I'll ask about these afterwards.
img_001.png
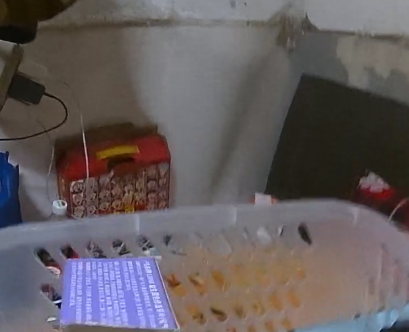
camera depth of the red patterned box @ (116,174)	906 mm.
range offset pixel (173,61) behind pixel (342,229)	683 mm.
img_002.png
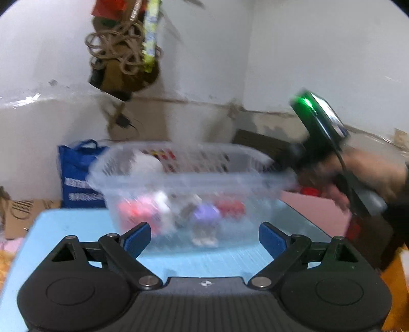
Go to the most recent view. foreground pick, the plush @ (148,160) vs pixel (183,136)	The plush @ (148,160).
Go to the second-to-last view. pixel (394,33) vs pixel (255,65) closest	Pixel (394,33).
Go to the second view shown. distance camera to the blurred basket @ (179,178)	199 mm.
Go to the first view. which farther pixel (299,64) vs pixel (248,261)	Pixel (299,64).
